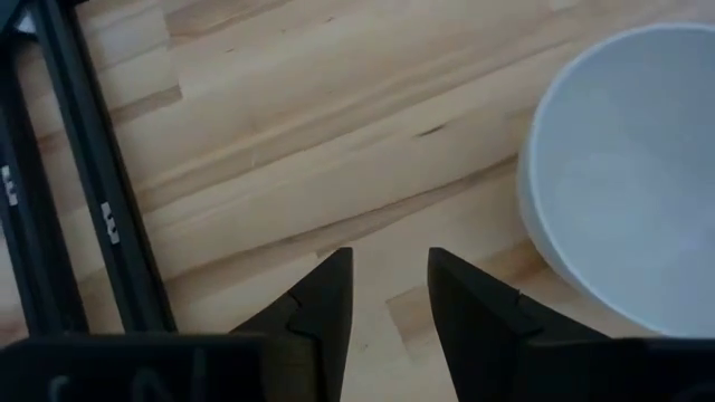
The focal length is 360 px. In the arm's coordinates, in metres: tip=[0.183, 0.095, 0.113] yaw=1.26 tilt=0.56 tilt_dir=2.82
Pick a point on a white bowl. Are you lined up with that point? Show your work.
White bowl: pixel (617, 163)
Going straight down, the gripper lands at: (376, 276)
Offset right in the image ≈ 0.156 m
Offset up in the image ≈ 0.070 m
Image right, in the arm's axes = (cos(yaw), sin(yaw)) = (cos(1.26), sin(1.26)) = (0.306, 0.952)
Image up, in the arm's axes = (-sin(yaw), cos(yaw)) = (-0.952, 0.306)
Move = offset right × image right + offset up × image up = 0.156 × (0.306, 0.952) + 0.070 × (-0.952, 0.306) = (-0.019, 0.170) m
Target = tip + move = (0.183, 0.095) + (-0.019, 0.170) = (0.164, 0.265) m
Distance to move = √((-0.019)² + 0.170²) = 0.171 m
Lined up (within 0.02 m)? 0.171 ≥ 0.02, so no
